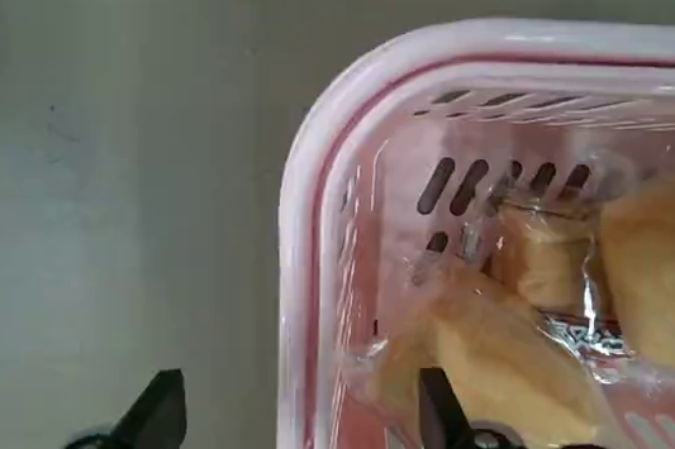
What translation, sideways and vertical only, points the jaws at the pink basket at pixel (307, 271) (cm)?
0.3 centimeters to the right, 4.3 centimeters up

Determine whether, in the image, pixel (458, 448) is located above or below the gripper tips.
below

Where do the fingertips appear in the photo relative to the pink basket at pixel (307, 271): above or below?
below

